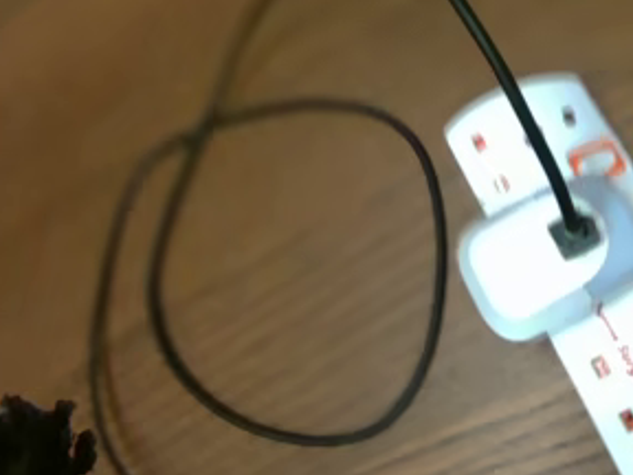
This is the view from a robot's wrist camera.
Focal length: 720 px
What's the camera's distance to the white adapter located at (530, 267)? Use meters. Answer in a sentence.
The white adapter located at (530, 267) appears at a camera distance of 0.263 metres.
Depth of point (590, 36) from the viewer? Use meters. Answer in a sentence.
Point (590, 36) is at a depth of 0.325 metres.
Camera distance of point (146, 137)? Use meters. Answer in a sentence.
The camera sees point (146, 137) at a depth of 0.441 metres.
In this image, which is closer: point (412, 306) or point (165, 363)? Answer in a sentence.
When point (412, 306) and point (165, 363) are compared by distance to the camera, the closer is point (412, 306).
What distance separates point (513, 45) from the camera? Use meters. Answer in a sentence.
The range from the camera to point (513, 45) is 0.343 metres.
What's the length of the vector from point (146, 137) to the white adapter located at (530, 267)? Use meters. Answer in a sentence.
As the crow flies, point (146, 137) to the white adapter located at (530, 267) is 0.264 metres.
